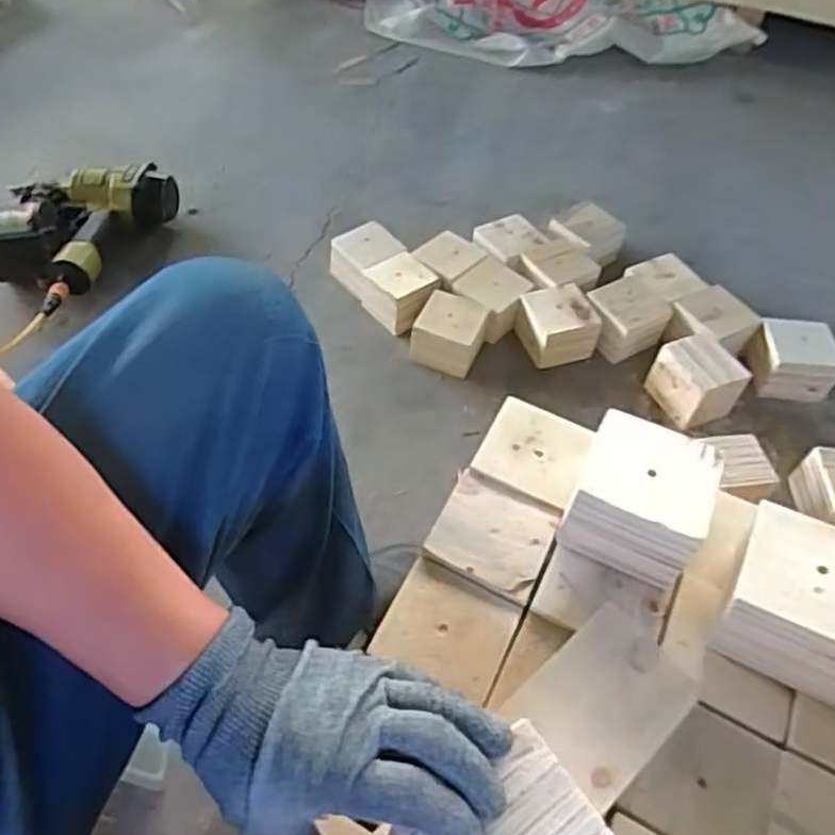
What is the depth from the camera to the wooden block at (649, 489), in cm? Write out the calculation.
Edge pixels: (674, 431), (619, 572)
Real span parallel to the image plane ≈ 11.8 cm
Apparent span = sqrt((674 - 619)^2 + (572 - 431)^2) = 151 px
Focal length ≈ 740 px
Depth = focal length * real span / apparent span = 740 * 11.8 / 151 = 57.8 cm
